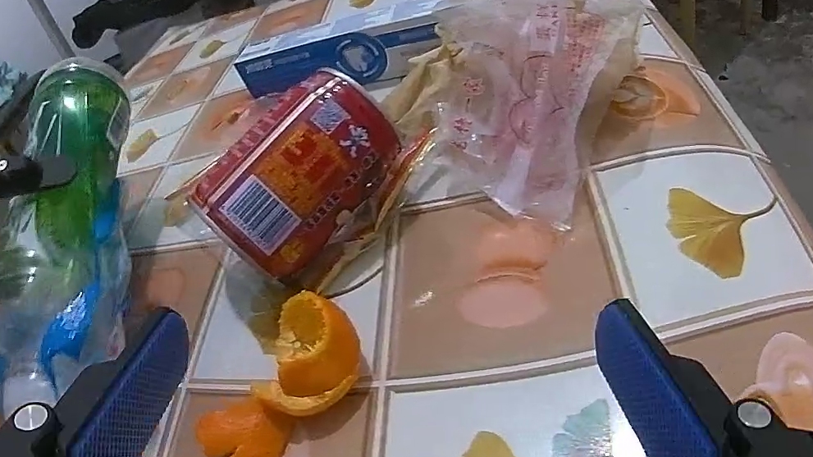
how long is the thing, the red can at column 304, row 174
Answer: 8.7 centimetres
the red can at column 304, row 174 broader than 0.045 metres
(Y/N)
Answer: Y
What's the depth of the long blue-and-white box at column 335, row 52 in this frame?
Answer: 36.4 centimetres
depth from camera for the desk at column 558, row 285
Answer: 19.6 centimetres
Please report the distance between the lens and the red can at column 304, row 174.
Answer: 21.0 centimetres
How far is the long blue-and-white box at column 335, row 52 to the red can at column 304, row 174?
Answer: 17.7 centimetres
